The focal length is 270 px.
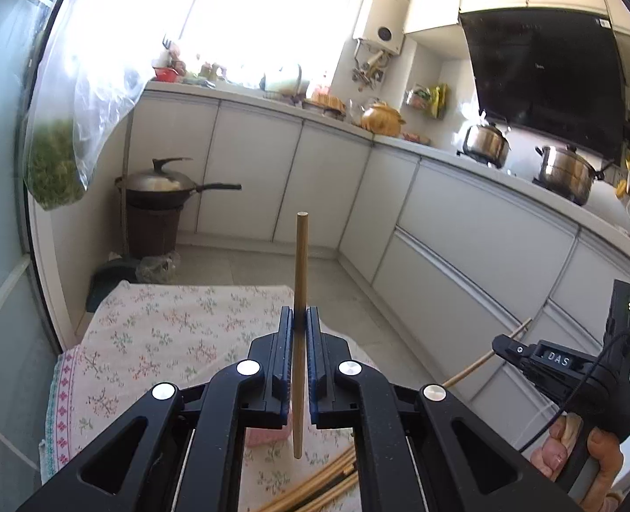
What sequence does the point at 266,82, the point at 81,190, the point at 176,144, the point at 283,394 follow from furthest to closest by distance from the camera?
the point at 266,82
the point at 176,144
the point at 81,190
the point at 283,394

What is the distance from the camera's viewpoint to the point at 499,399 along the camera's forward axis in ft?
2.02

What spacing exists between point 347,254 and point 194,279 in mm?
834

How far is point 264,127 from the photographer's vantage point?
1.13 metres

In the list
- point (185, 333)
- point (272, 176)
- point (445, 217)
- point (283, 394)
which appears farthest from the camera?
point (272, 176)

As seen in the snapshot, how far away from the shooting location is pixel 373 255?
130.9 cm

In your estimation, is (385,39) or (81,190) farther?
(385,39)

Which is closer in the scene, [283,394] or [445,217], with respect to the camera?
[283,394]

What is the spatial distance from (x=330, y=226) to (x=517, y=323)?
1103mm

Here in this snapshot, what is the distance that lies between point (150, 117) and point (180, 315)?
3.047ft

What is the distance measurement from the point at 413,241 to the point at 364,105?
116.9cm

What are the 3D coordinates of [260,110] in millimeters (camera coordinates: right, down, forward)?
(-239, -657, 1087)

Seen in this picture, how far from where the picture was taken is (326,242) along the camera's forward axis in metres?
1.58

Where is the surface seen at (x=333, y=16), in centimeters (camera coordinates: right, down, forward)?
(16.5, -173.7, 140.2)

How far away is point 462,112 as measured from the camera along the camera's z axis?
53.97 inches

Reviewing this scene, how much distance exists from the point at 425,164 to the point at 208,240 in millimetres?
1088

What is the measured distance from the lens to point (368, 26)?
4.345ft

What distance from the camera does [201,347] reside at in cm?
45.7

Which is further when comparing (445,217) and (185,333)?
(445,217)

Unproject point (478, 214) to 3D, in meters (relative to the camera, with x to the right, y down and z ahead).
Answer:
(0.551, -0.133, 0.789)

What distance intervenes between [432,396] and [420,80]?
199.8cm

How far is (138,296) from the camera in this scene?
1.691 feet

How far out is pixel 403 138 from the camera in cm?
144.7
